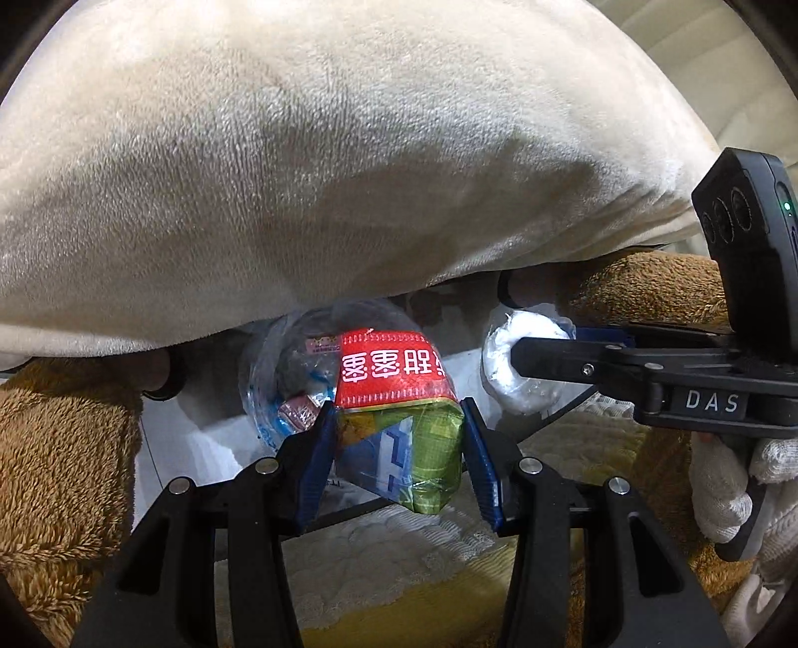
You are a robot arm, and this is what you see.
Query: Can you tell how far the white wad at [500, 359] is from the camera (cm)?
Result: about 13.8 cm
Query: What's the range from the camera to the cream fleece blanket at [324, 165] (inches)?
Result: about 3.2 in
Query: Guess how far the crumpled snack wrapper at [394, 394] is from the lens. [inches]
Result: about 4.1 in
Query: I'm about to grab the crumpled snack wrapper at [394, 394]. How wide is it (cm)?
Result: about 4.5 cm
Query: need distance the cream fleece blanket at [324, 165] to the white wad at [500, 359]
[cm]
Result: about 11.0 cm
